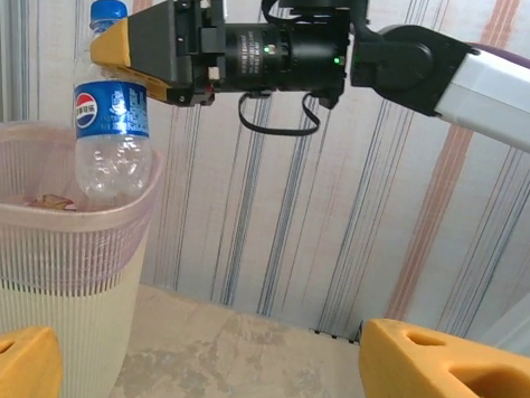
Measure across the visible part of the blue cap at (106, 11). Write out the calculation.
Real size ≈ 2.9 cm
Edge pixels: (91, 11), (126, 11)
Size in the image = 126 - 91 = 35 px
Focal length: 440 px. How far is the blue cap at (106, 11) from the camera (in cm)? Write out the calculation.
Depth = focal length · real size / size in the image = 440 · 2.9 / 35 = 36.5 cm
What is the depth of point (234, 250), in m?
0.815
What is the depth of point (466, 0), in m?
0.603
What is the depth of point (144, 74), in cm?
32.0
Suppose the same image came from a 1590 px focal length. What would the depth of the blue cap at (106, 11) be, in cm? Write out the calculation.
Depth = focal length · real size / size in the image = 1590 · 2.9 / 35 = 131.7 cm
